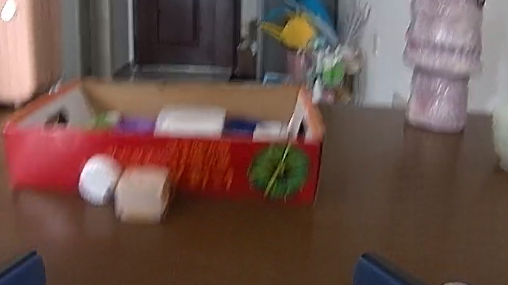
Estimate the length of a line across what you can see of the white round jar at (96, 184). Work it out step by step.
Actual span ~ 5.1 cm
Opposite edges: (90, 203), (107, 155)
Apparent span = sqrt((107 - 90)**2 + (203 - 155)**2) = 51 px
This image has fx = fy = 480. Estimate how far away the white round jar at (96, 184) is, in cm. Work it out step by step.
Depth = focal length * actual span / apparent span = 480 * 5.1 / 51 = 48.0 cm
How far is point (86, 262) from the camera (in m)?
0.36
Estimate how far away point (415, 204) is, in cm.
45.4
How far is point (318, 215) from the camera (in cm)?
43.8
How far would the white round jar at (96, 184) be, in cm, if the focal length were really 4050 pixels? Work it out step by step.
Depth = focal length * actual span / apparent span = 4050 * 5.1 / 51 = 405.0 cm
